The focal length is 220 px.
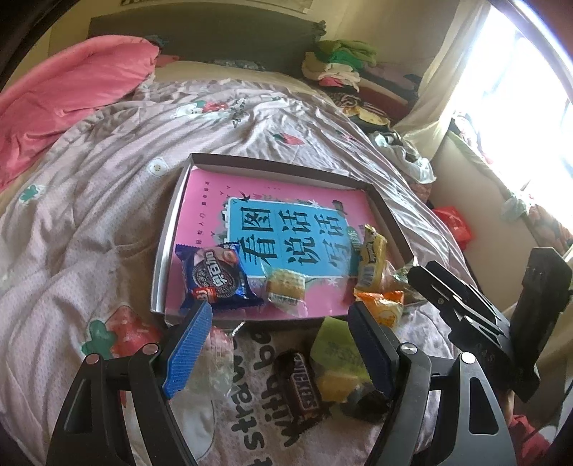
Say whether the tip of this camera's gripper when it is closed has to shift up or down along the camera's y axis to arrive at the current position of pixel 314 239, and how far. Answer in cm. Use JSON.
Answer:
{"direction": "up", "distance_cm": 4.2}

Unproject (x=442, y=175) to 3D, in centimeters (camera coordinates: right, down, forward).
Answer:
(126.5, -55.1, 135.8)

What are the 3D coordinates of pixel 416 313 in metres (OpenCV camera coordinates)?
(0.186, 0.095, 0.256)

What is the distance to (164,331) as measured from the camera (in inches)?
5.97

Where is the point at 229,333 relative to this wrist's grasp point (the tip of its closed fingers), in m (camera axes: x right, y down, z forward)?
(-0.036, 0.025, 0.010)

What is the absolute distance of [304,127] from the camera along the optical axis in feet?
1.828

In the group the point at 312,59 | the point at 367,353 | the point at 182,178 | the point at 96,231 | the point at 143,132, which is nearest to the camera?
the point at 367,353

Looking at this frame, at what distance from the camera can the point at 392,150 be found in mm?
1224

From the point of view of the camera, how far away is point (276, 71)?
4.813ft

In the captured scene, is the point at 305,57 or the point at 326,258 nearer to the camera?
the point at 326,258

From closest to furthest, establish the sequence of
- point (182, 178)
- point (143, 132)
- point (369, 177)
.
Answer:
point (182, 178), point (143, 132), point (369, 177)

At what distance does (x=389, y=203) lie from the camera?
0.393 meters

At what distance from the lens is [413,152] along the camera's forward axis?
1163 millimetres

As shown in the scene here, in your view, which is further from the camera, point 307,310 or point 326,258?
point 326,258

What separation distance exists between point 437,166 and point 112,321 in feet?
6.565

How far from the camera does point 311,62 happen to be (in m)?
1.348

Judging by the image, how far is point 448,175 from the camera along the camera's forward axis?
4.263 feet

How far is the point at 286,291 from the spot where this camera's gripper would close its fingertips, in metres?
0.057

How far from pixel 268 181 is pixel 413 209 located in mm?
313

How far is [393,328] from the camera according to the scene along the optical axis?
17.1 cm

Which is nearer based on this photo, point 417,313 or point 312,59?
point 417,313

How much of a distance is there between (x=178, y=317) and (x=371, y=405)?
17.8cm

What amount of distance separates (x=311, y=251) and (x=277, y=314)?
3.89 inches

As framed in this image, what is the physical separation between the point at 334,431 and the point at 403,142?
167.8 centimetres

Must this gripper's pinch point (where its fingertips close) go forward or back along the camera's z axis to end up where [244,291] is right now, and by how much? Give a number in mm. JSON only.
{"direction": "forward", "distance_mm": 49}

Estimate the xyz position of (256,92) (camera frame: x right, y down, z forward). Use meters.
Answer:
(-0.089, -0.527, 0.631)

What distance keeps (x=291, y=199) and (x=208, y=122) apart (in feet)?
0.913
